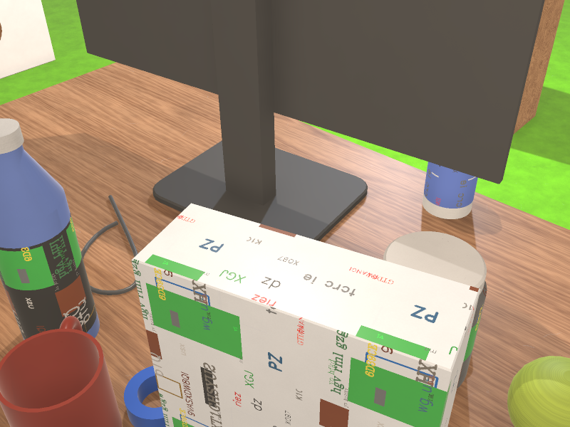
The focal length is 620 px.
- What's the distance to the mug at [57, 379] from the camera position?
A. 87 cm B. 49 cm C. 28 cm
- B
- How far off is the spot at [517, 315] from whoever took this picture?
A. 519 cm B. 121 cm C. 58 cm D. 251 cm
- C
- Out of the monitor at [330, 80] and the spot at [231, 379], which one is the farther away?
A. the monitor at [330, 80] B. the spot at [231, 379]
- A
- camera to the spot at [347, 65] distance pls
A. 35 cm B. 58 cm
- B
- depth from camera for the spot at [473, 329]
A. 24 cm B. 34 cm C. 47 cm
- C
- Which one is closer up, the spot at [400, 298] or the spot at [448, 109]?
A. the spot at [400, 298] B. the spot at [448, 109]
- A
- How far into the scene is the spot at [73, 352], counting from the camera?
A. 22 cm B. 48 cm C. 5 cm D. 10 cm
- B
